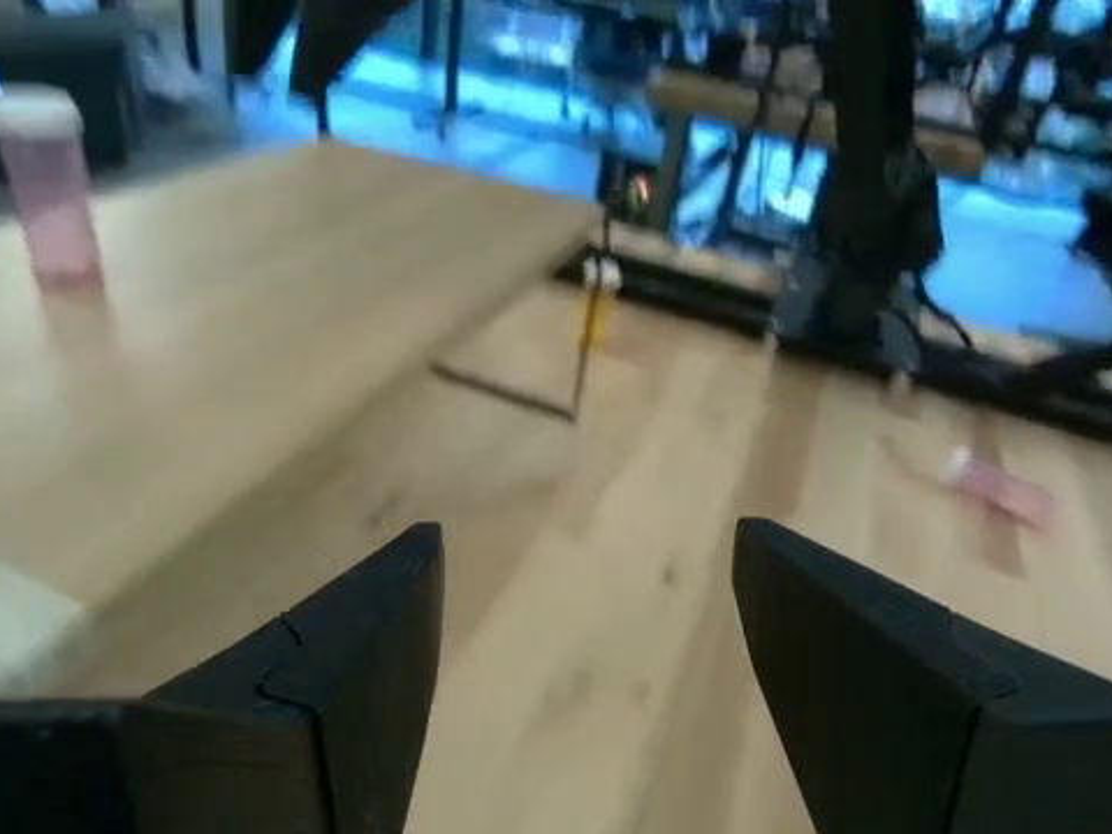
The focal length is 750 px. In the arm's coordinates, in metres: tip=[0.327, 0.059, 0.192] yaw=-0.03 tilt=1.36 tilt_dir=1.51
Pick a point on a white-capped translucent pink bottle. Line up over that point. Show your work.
White-capped translucent pink bottle: pixel (31, 112)
Where the gripper would land: (528, 780)
Gap right in the picture ~ -0.175 m
Gap up in the picture ~ 0.180 m
Picture right, in the arm's axes = (cos(yaw), sin(yaw)) = (cos(-0.03), sin(-0.03)) = (1.000, -0.030)
Picture up, in the arm's axes = (-sin(yaw), cos(yaw)) = (0.030, 1.000)
Move = gap right * picture right + gap up * picture up = -0.175 * (1.000, -0.030) + 0.180 * (0.030, 1.000) = (-0.170, 0.185) m
Target = tip + move = (0.327, 0.059) + (-0.170, 0.185) = (0.157, 0.244) m
Length of the move = sqrt((-0.170)**2 + 0.185**2) = 0.251 m
Lined up before moving (within 0.02 m)? 0.251 >= 0.02, so no
